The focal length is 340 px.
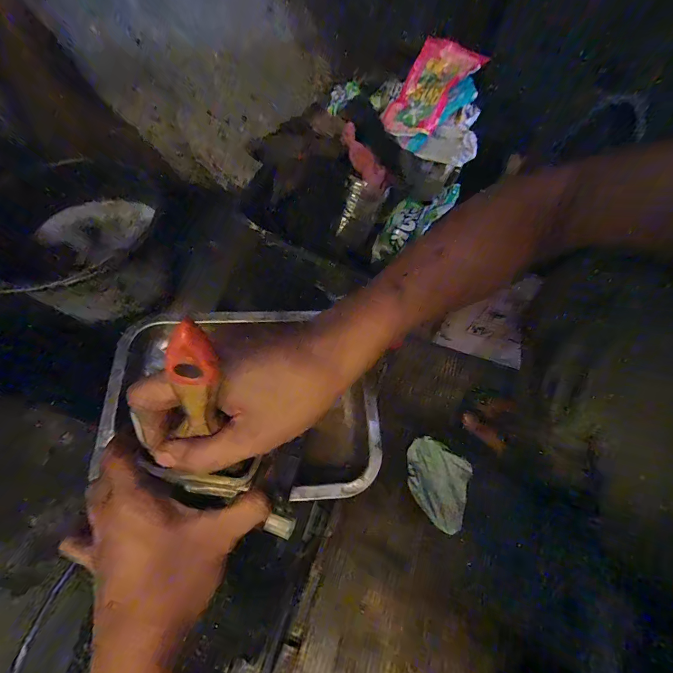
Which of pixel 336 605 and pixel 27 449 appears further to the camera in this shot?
pixel 336 605

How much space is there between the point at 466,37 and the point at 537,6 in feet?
0.324

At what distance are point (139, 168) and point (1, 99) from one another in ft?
0.420

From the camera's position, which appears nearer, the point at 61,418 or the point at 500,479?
the point at 61,418

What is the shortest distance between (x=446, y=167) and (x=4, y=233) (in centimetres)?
58.1

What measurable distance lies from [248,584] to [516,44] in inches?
29.99

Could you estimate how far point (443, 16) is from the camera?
0.403m

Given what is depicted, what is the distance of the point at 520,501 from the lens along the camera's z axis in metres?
0.514

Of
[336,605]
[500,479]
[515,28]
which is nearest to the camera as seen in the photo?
[515,28]

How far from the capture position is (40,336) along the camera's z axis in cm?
45.6

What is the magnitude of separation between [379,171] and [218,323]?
0.909 ft

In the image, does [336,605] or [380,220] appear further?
[336,605]

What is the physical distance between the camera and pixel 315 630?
0.456 meters

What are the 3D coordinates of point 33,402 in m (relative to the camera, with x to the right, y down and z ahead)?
(-0.392, 0.085, 0.443)

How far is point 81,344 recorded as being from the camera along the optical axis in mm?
485

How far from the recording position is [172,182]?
421 millimetres

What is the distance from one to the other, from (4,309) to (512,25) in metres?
0.687

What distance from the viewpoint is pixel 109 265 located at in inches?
19.06

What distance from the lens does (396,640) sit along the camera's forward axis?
0.464 metres

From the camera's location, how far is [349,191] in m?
0.407

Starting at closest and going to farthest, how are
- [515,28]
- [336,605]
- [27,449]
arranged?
[515,28] < [27,449] < [336,605]

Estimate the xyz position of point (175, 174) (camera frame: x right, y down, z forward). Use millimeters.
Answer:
(-194, -195, 414)

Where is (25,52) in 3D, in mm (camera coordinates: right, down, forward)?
(-292, -267, 323)
